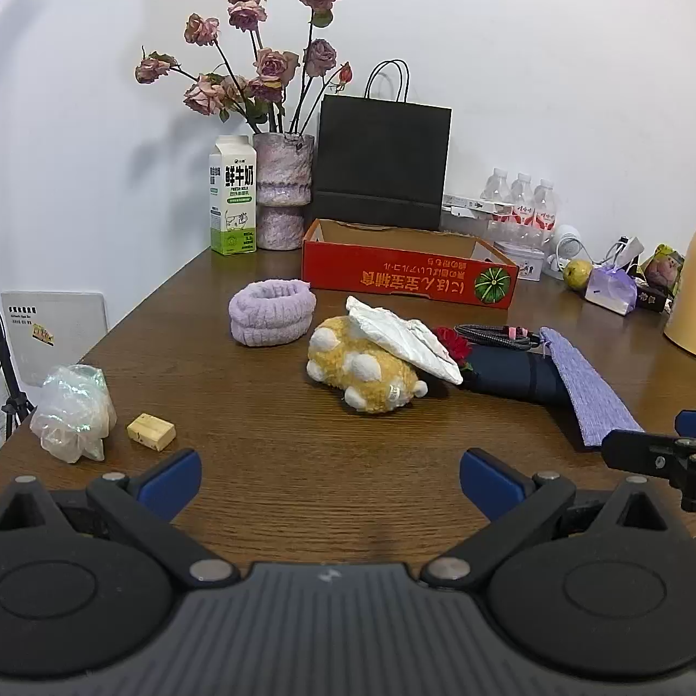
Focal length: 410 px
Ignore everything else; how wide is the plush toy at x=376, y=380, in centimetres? 4.7 cm.
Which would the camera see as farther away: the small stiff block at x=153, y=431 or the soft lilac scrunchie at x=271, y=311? The soft lilac scrunchie.
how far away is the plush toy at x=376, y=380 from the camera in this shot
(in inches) 11.7 in.
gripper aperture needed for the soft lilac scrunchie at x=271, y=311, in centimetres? 8.7 cm.
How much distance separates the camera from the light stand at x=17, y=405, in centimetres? 68.5 cm.
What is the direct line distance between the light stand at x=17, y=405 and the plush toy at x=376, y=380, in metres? 0.821 m.
